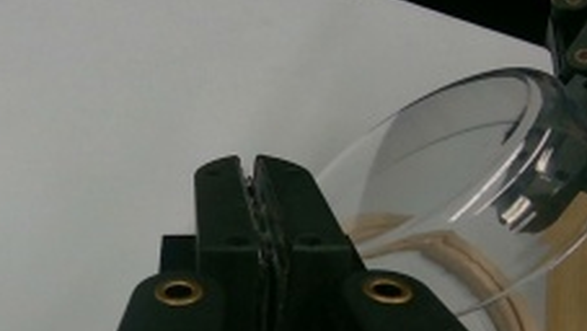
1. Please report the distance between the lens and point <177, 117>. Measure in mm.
I'd estimate 352 mm.
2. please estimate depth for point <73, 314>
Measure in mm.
Estimated at 241 mm.
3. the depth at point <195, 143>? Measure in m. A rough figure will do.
Roughly 0.34 m.
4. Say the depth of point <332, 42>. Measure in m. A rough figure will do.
Its depth is about 0.46 m.
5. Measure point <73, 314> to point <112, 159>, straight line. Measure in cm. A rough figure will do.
10 cm
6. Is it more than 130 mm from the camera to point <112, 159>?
Yes.
